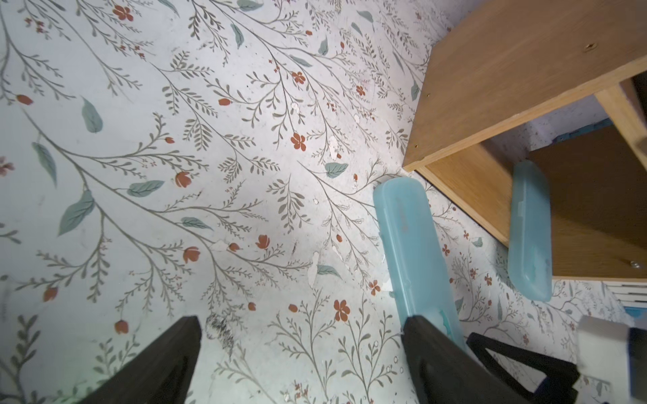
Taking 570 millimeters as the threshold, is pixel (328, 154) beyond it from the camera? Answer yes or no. no
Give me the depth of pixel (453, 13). about 473 millimeters
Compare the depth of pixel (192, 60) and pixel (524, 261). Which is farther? pixel (524, 261)
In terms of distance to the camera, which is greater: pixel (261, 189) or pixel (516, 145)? pixel (516, 145)
